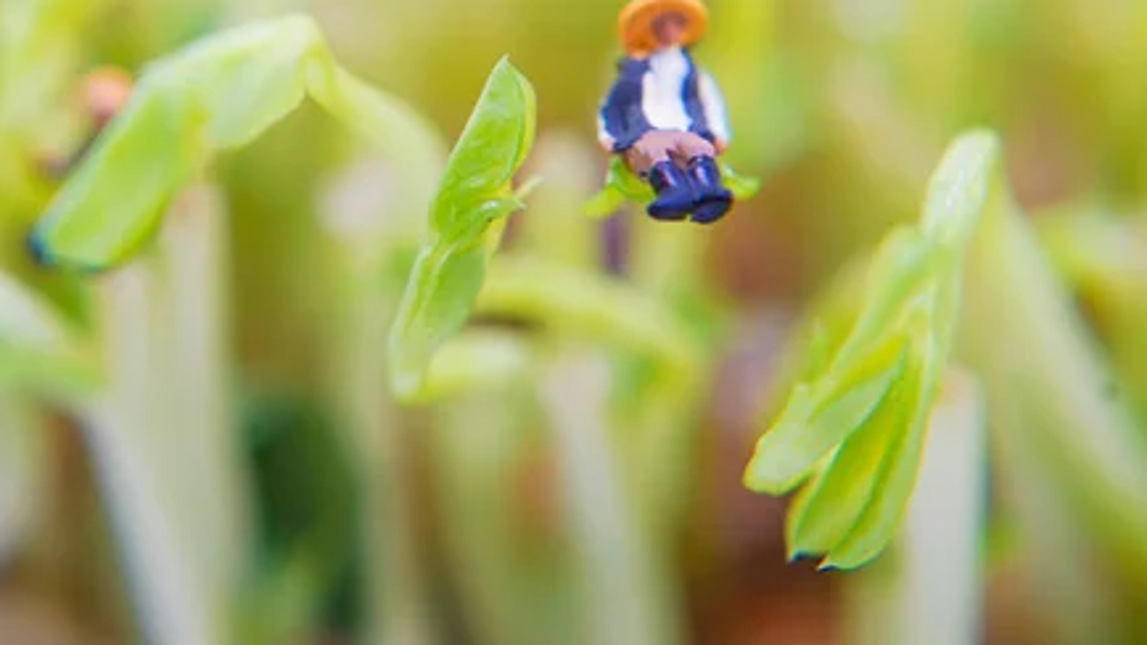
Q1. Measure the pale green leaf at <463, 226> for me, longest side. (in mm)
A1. Around 18 millimetres

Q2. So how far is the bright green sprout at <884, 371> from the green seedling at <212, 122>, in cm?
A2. Around 4.0 centimetres

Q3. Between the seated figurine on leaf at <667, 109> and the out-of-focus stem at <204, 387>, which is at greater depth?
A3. The out-of-focus stem

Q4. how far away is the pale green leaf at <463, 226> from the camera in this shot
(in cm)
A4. Around 14.4 centimetres

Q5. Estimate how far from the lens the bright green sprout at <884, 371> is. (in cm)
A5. Around 14.8 centimetres

